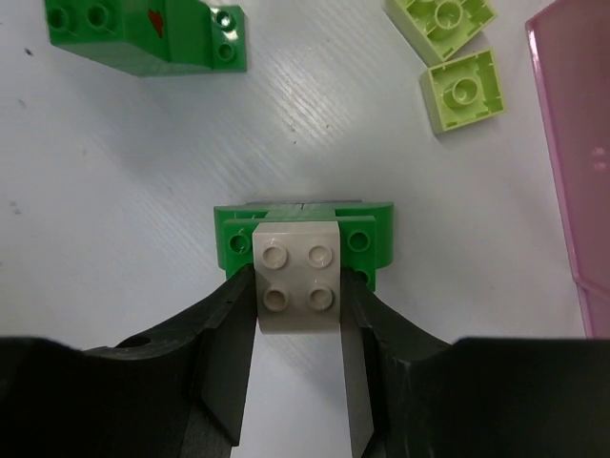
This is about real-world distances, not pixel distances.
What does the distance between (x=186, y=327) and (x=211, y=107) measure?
0.520ft

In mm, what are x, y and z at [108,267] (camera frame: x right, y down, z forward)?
(-130, 26, 235)

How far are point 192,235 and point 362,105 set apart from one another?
0.126m

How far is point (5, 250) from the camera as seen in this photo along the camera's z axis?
23.7cm

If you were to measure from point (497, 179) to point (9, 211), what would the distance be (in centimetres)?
29.6

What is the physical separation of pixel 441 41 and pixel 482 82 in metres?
0.029

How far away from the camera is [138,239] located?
230mm

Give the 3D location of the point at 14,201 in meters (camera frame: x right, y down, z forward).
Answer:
(-0.186, -0.015, 0.230)

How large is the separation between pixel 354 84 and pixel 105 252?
18.2 cm

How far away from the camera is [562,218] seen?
21.1 cm

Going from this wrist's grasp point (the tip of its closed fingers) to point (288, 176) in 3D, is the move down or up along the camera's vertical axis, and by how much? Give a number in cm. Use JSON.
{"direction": "up", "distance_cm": 4.8}

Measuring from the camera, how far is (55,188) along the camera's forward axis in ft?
0.744

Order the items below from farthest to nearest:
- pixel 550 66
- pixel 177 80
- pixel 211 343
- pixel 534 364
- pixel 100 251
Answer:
pixel 100 251 > pixel 177 80 > pixel 550 66 > pixel 211 343 > pixel 534 364

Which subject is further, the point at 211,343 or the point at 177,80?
the point at 177,80

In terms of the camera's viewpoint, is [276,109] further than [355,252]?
Yes

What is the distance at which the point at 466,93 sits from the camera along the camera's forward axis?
0.614 feet

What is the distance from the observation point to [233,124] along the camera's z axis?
21.3cm

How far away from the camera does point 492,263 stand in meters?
0.220

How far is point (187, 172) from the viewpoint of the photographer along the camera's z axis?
22.0 centimetres

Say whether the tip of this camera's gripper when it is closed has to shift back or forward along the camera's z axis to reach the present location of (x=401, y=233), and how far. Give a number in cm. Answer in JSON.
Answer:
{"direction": "forward", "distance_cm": 7.1}

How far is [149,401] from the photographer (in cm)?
5.4

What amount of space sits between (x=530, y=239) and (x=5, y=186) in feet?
1.046

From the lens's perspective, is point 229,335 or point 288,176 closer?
point 229,335

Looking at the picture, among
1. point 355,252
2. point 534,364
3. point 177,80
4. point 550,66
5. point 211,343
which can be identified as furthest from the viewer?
point 177,80

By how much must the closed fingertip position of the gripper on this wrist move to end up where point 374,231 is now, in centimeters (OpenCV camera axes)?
(3.0, -1.7, 0.2)

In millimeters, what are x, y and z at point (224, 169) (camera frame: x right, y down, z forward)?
(-52, -33, 218)

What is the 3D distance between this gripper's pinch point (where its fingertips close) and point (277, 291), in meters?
0.016
